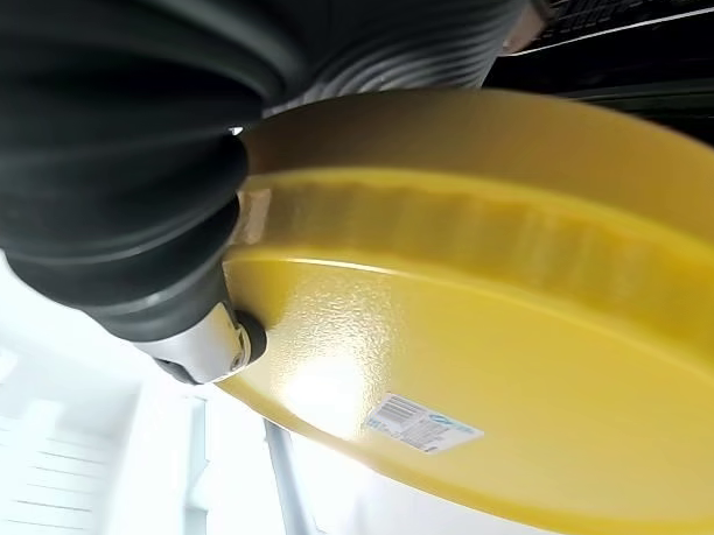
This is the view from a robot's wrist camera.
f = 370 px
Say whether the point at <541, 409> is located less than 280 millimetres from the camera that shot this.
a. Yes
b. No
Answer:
a
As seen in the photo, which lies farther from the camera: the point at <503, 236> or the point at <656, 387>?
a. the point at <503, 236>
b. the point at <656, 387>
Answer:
b
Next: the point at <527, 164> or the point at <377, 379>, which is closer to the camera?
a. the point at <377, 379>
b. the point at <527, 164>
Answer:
b
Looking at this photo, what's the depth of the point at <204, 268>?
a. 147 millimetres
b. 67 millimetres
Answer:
b
